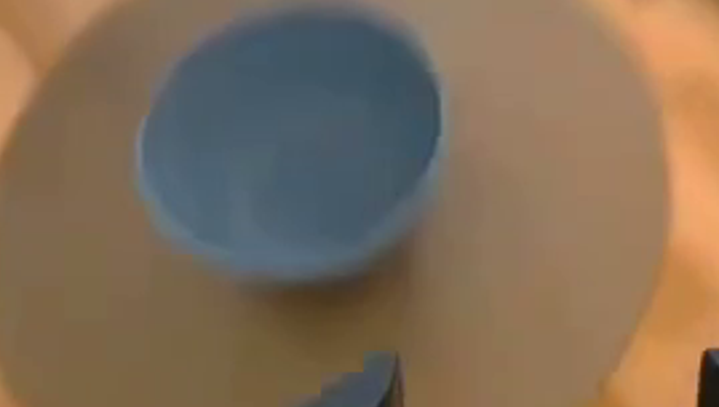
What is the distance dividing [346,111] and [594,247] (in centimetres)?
15.0

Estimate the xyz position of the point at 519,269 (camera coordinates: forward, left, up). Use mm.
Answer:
(432, -82, -33)

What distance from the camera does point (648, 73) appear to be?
0.466 meters

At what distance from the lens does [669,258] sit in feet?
1.371

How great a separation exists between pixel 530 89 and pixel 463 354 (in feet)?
0.510

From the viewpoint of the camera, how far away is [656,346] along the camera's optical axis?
400mm

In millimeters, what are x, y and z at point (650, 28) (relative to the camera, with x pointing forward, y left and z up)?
(480, -166, 100)

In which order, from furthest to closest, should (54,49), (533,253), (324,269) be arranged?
1. (54,49)
2. (533,253)
3. (324,269)

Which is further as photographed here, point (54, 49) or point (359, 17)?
point (54, 49)

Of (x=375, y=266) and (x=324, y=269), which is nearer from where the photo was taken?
(x=324, y=269)

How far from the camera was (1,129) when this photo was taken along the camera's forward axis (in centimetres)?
54.5

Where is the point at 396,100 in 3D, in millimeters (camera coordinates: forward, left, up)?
(456, -21, 53)

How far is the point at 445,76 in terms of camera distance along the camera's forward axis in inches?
19.49

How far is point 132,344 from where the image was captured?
462 mm

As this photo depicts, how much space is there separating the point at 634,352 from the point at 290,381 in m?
0.169

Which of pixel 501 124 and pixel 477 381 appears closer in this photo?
pixel 477 381

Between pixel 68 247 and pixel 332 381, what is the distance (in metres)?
0.170

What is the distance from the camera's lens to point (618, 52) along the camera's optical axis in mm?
476

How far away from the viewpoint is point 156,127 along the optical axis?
45.3cm

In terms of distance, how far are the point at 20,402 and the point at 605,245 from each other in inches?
12.03

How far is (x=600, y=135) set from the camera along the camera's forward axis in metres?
0.456

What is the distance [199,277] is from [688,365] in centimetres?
25.3

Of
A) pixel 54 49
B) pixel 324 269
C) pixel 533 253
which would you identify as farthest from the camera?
pixel 54 49
